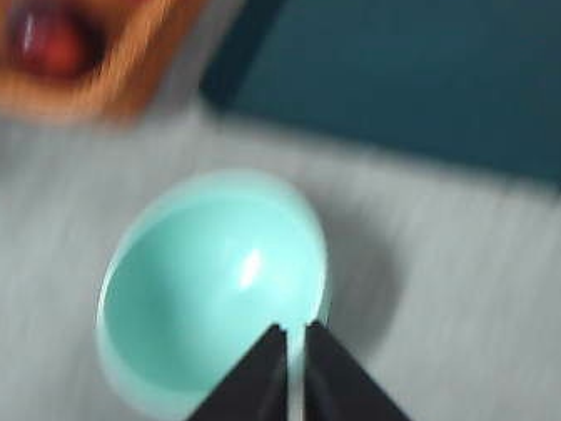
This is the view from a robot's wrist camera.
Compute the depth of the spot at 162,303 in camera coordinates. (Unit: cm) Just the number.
41.9
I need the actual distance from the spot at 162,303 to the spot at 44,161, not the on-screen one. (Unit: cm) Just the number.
17.2
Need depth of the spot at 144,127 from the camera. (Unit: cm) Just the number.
50.9
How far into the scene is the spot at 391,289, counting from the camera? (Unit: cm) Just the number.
39.1
